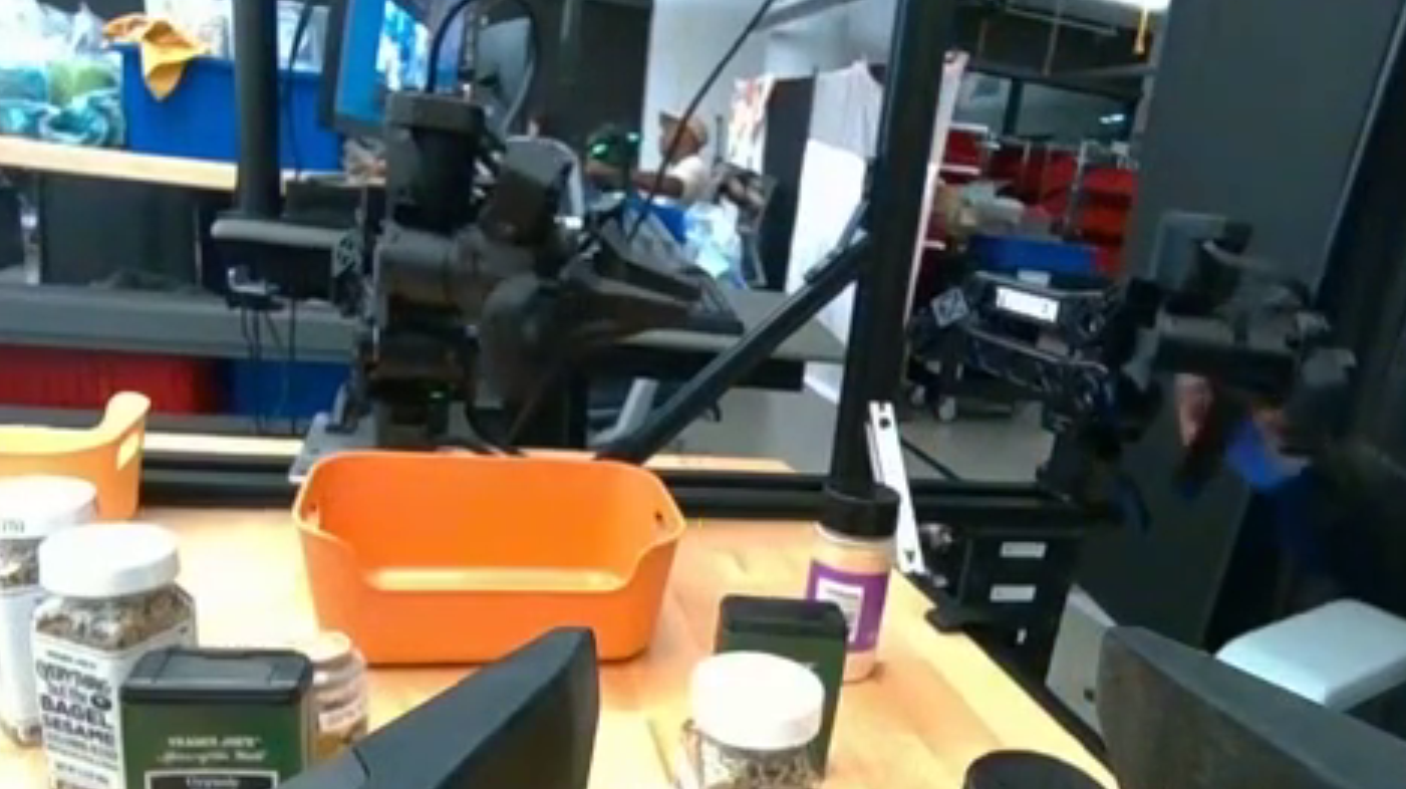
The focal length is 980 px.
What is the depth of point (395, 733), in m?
0.078
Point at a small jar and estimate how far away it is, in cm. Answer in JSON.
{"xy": [121, 612], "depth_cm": 36.7}
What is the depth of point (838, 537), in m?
0.547
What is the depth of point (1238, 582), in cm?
204.5
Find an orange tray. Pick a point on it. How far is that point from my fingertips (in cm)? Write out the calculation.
Where the fingertips would meet: at (844, 686), depth ~ 11.0 cm
Orange tray: at (477, 552), depth ~ 64.1 cm
Forward = object depth - fingertip depth = 64.1 - 11.0 = 53.1 cm
Right of the fingertips ~ -19.2 cm
Down from the fingertips ~ 0.5 cm
Total distance = sqrt(forward**2 + right**2 + down**2) = sqrt(53.1**2 + (-19.2)**2 + 0.5**2) = 56.5 cm
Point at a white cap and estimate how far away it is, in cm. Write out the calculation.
Pixel: (757, 691)
Edge pixels: (693, 700), (823, 700)
Size in the image = 823 - 693 = 130 px
Actual size ~ 4.3 cm
Depth = focal length * actual size / size in the image = 980 * 4.3 / 130 = 32.4 cm
